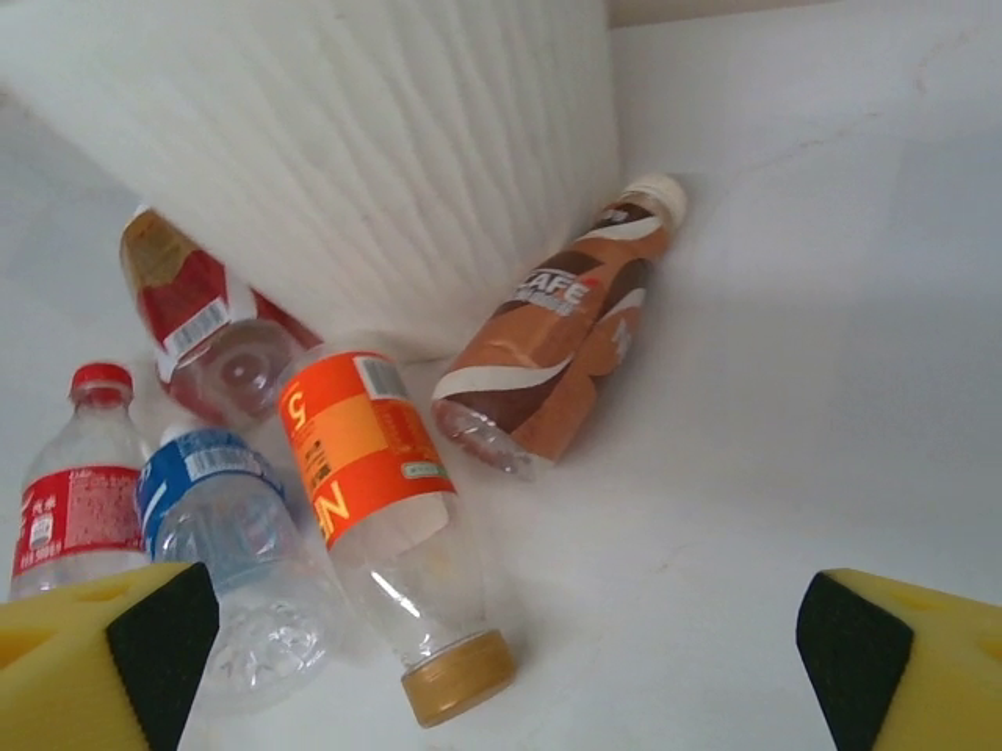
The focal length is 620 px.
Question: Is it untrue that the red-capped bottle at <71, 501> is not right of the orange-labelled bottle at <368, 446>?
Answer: No

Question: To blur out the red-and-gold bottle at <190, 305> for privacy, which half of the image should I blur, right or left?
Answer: Left

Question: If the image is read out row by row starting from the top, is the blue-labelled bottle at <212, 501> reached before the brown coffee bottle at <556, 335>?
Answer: No

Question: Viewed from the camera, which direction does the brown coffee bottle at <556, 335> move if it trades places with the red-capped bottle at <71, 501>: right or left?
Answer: Left

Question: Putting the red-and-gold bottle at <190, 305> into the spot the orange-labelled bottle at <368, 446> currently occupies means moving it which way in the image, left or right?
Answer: Right

